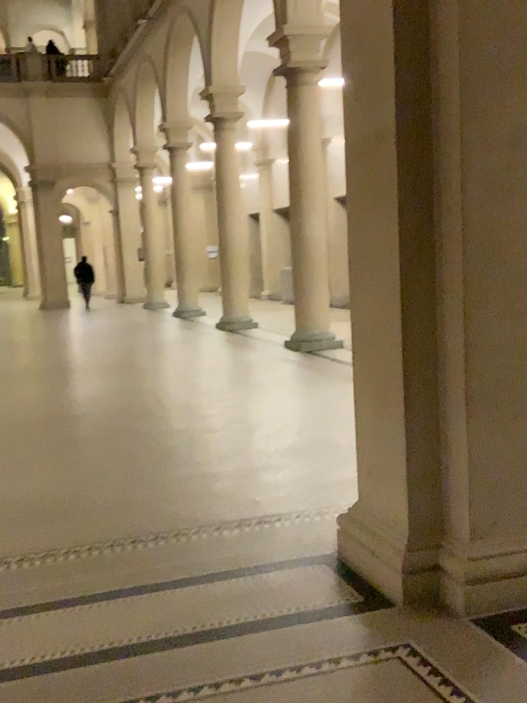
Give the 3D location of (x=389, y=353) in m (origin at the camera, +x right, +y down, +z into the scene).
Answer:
(0.58, 0.01, 3.93)

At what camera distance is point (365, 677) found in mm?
3164

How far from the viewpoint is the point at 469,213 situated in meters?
3.58

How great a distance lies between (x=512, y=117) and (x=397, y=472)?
5.30 feet

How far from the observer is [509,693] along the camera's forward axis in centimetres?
301

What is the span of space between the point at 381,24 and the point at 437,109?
1.52ft

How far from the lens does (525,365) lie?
3730 millimetres

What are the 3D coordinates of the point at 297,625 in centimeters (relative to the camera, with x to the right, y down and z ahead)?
(14, 117, 363)

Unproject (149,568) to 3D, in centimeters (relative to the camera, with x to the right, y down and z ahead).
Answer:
(-58, 111, 430)

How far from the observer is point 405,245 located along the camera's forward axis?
3.79 meters

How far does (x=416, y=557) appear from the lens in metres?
3.85

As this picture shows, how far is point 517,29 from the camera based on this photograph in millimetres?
3539

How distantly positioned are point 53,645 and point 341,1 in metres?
3.08

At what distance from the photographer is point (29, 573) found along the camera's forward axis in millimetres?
4332

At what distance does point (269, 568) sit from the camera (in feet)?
14.0
